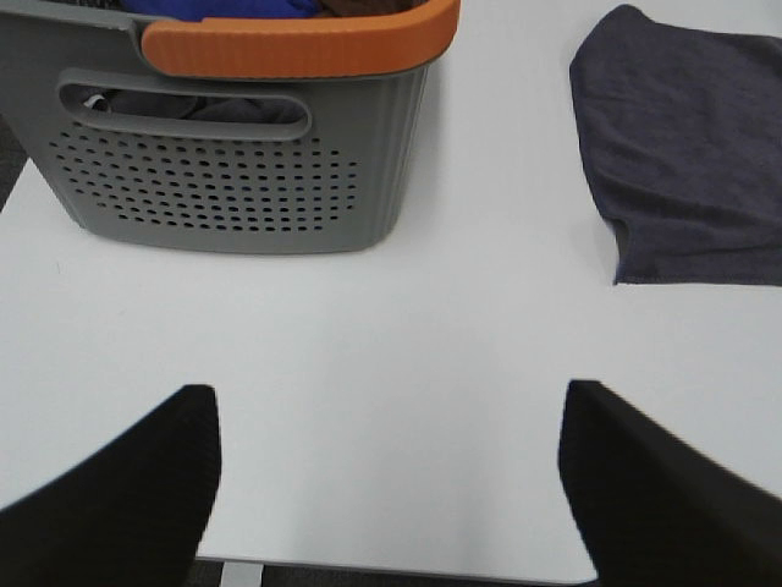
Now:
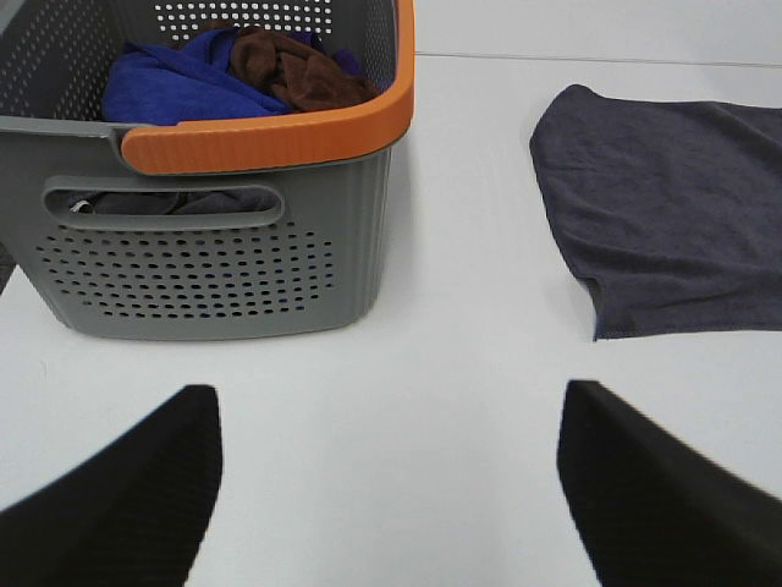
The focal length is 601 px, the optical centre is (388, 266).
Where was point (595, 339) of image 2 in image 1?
[616, 283]
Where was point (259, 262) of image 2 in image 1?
[280, 178]
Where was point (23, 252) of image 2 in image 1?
[36, 146]
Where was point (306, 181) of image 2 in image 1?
[335, 95]
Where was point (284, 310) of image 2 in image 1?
[302, 228]
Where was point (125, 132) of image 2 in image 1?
[146, 25]
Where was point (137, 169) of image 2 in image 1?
[158, 68]
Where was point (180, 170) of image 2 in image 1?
[203, 73]
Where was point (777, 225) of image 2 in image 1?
out of view
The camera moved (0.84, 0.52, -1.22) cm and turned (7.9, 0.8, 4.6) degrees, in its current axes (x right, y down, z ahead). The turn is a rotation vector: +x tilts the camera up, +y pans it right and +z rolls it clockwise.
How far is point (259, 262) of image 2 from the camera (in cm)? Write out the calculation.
In image 1: (280, 178)
Lens distortion: small
Without the rotation = (280, 178) rotated by (-7.9, -0.8, -4.6) degrees = (269, 270)
Parallax in x = 269 - 259 = 10 px
Pixels from centre = 269 - 388 = -119 px
Depth = (focal length · move right - pixels from centre · move ahead) / parallax = (601 · 0.84 - (-119) · (-1.22)) / 10 = (504.84 - 145.18) / 10 = 359.66 / 10 = 36.0 cm
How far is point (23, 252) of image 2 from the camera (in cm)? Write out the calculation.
In image 1: (36, 146)
Lens distortion: small
Without the rotation = (36, 146) rotated by (-7.9, -0.8, -4.6) degrees = (25, 258)
Parallax in y = 258 - 252 = 6 px, too small to triangulate
Depth by eye ≈ 35.2 cm
